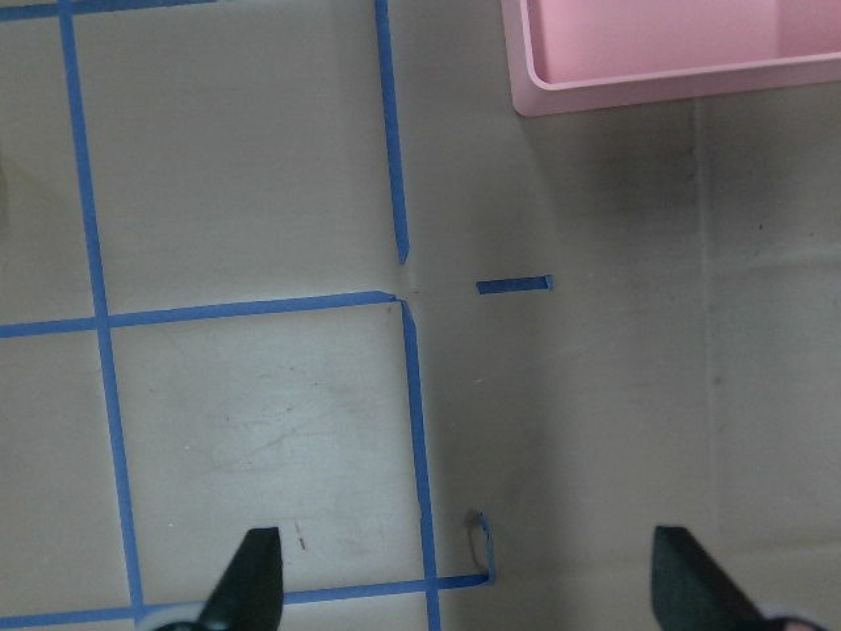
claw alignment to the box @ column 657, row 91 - 0.15 m right; 0.19 m up
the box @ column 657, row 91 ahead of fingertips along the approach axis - 0.28 m
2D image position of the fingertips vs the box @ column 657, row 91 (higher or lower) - lower
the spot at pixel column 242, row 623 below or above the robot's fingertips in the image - below
